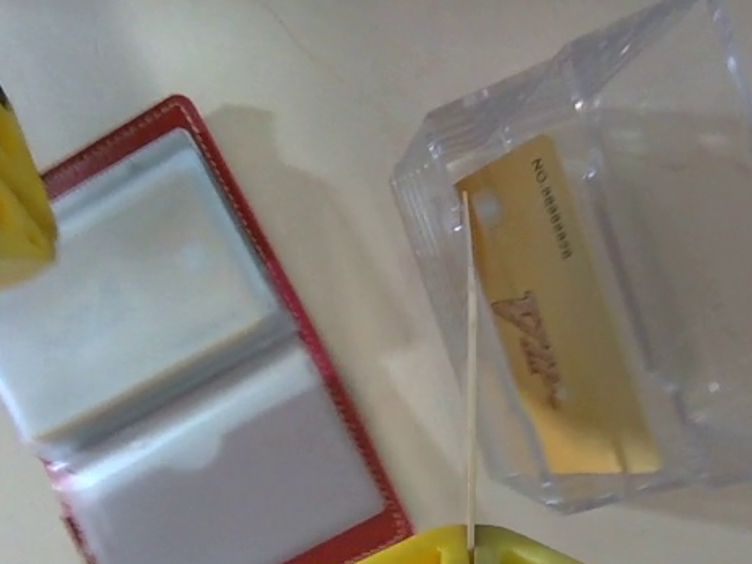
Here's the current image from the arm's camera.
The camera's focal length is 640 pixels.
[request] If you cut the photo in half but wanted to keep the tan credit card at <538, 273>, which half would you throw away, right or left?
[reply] left
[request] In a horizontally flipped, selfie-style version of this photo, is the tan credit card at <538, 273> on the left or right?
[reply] left
